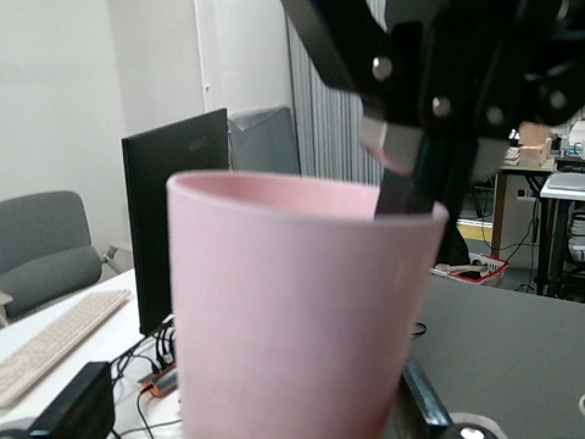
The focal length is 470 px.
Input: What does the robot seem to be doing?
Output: It seems to be gripping a pink cup by its rim, perhaps to move it.
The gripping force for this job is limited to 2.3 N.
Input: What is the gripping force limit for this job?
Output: The gripping force limit is 2.3 N.
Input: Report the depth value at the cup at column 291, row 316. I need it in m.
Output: 0.107 m
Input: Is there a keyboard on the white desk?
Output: Yes, there is.
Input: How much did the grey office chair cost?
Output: The photo can't show what the chair cost.
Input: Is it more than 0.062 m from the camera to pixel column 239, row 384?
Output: Yep
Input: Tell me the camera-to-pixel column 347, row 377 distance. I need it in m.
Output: 0.114 m
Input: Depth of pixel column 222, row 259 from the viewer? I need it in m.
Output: 0.107 m
